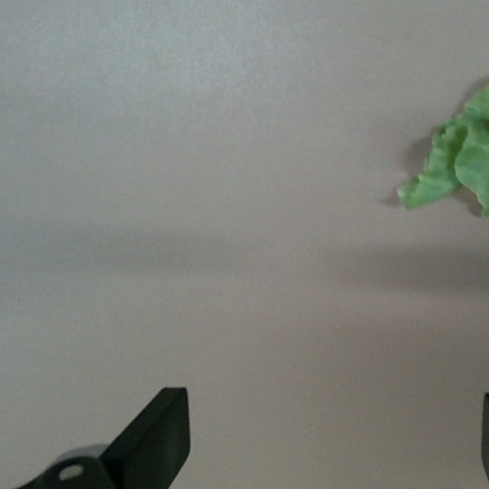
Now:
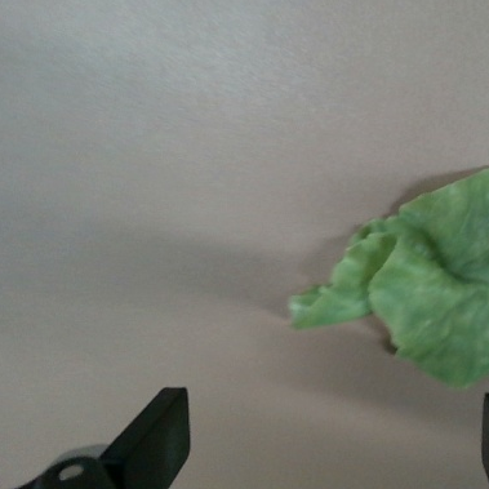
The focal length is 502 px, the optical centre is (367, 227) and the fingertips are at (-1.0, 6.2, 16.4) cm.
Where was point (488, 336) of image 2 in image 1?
out of view
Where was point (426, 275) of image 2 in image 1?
out of view
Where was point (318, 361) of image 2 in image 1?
[426, 232]
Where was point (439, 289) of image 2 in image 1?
out of view
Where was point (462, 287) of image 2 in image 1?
out of view
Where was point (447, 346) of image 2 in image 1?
out of view
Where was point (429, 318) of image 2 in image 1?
out of view
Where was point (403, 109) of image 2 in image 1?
[451, 33]
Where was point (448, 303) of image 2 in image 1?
out of view
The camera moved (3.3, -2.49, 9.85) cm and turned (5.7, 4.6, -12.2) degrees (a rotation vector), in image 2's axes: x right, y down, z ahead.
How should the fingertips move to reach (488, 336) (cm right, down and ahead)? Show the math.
Same point in image 1: out of view, so can't triangulate
Estimated depth ~ 25.1 cm
Right of the camera = (x - centre x) * depth / focal length = (488 - 367) * 25.1 / 502 = 6.1 cm
Down from the camera = (y - centre y) * depth / focal length = (336 - 227) * 25.1 / 502 = 5.5 cm
From the fingertips = (right, down, depth) - fingertips = (6.1, 5.5, 25.1) - (-1.0, 6.2, 16.4) = (7.1, -0.7, 8.7) cm
Between the fingers? no
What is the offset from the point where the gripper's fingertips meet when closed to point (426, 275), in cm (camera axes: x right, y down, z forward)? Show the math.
Same point in image 1: out of view, so can't triangulate
Estimated depth ~ 23.3 cm
Right of the camera = (x - centre x) * depth / focal length = (426 - 367) * 23.3 / 502 = 2.7 cm
Down from the camera = (y - centre y) * depth / focal length = (275 - 227) * 23.3 / 502 = 2.2 cm
From the fingertips = (right, down, depth) - fingertips = (2.7, 2.2, 23.3) - (-1.0, 6.2, 16.4) = (3.7, -4.0, 6.9) cm
Between the fingers? no
